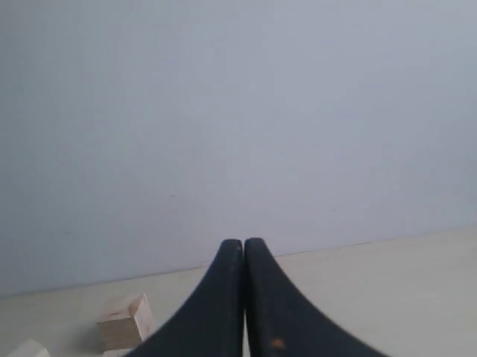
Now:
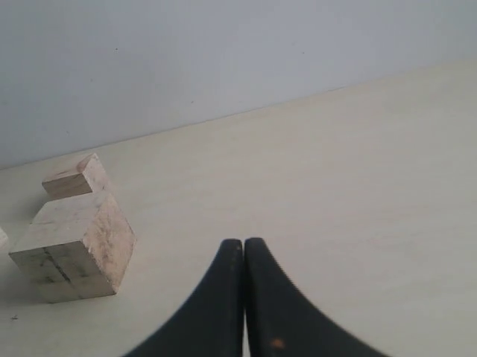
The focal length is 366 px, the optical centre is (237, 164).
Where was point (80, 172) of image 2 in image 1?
[131, 316]
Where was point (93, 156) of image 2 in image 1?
[143, 297]
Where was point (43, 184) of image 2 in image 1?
[98, 323]
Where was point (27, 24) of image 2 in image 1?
[105, 175]
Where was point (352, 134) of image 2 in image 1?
[383, 296]
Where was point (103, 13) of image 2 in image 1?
[167, 170]
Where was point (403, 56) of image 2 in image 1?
[427, 218]
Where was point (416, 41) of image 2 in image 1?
[438, 206]
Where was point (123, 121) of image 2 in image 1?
[169, 256]
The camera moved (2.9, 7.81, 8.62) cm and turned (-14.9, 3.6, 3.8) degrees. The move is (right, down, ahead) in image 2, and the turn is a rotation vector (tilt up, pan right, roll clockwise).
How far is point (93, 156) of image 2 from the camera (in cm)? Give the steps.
Same point in image 1: (143, 297)
Lens distortion: small
Corrected for the turn = (143, 297) rotated by (14.9, -3.6, -3.8) degrees = (130, 204)
Disparity in y = 204 - 156 = 48 px
Pixels from centre = 204 - 164 = 40 px
Depth = (focal length * move down - pixels from centre * move ahead) / disparity = (366 * 7.81 - 40 * 8.62) / 48 = (2858.46 - 344.8) / 48 = 2513.66 / 48 = 52.4 cm
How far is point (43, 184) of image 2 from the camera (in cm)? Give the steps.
Same point in image 1: (98, 323)
Lens distortion: small
Corrected for the turn = (98, 323) rotated by (14.9, -3.6, -3.8) degrees = (90, 231)
Disparity in x = 90 - 43 = 47 px
Pixels from centre = 90 - 237 = -147 px
Depth = (focal length * move right - pixels from centre * move ahead) / disparity = (366 * 2.9 - (-147) * 8.62) / 47 = (1061.4 - (-1267.14)) / 47 = 2328.54 / 47 = 49.5 cm
